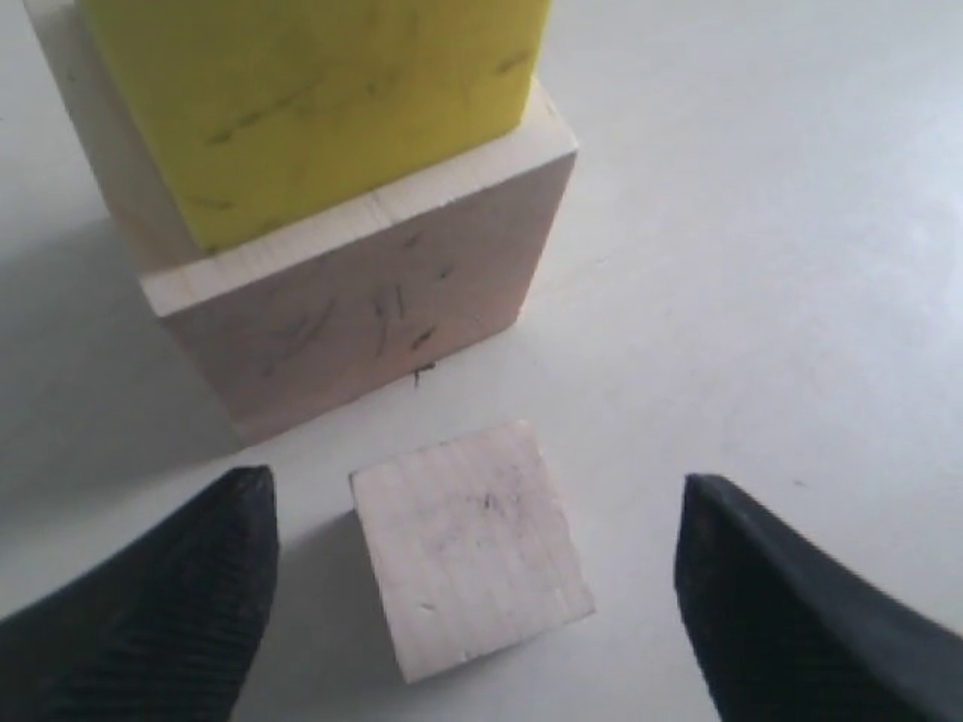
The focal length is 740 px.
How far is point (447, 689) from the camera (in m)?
0.167
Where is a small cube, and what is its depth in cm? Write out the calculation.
Location: (473, 552)
Edge pixels: (433, 448), (501, 647)
Apparent size = √((501 − 433)² + (647 − 448)²) = 210 px
Physical size ≈ 3.9 cm
Depth = focal length × physical size / apparent size = 740 × 3.9 / 210 = 13.7 cm
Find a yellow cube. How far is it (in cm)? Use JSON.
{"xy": [279, 109], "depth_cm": 9.8}
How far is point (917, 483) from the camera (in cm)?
19.8
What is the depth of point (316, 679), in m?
0.165
